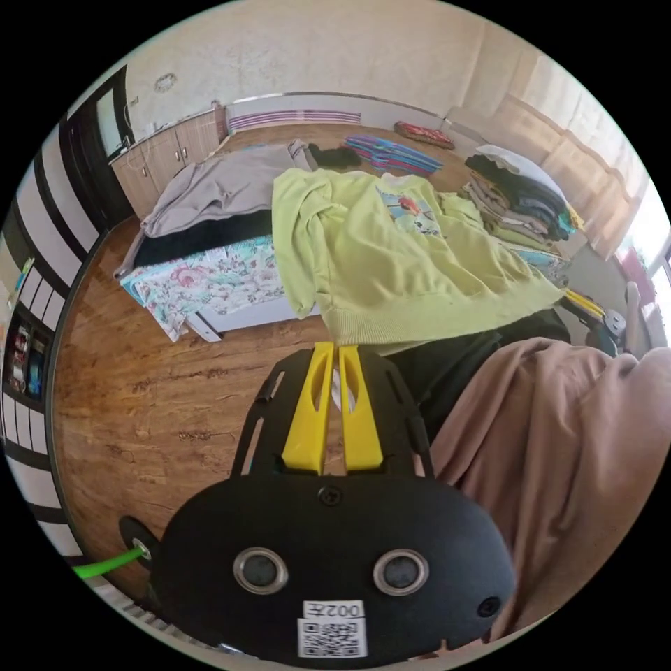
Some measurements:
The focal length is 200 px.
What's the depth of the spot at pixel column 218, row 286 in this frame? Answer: 54.8 centimetres
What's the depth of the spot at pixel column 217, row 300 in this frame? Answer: 60.4 centimetres
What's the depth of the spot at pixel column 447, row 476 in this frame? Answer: 14.6 centimetres
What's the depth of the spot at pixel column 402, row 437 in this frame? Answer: 6.6 centimetres
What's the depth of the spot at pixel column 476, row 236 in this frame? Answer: 39.3 centimetres
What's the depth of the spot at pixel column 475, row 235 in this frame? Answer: 39.6 centimetres
